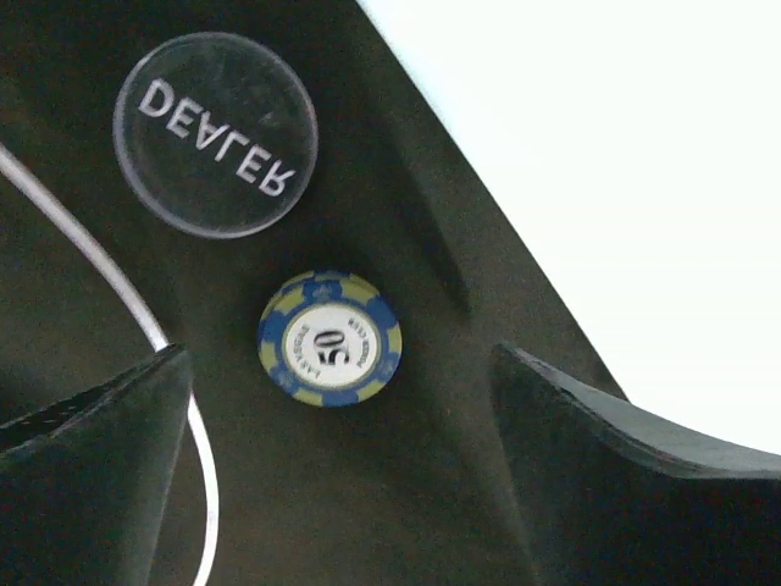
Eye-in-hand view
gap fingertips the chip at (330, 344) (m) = 0.004
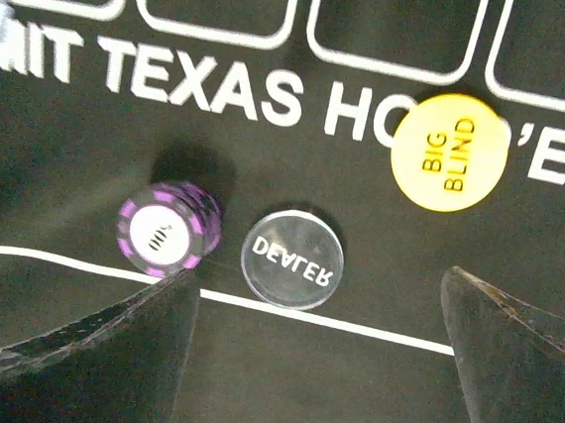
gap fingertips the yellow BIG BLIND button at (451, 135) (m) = 0.090
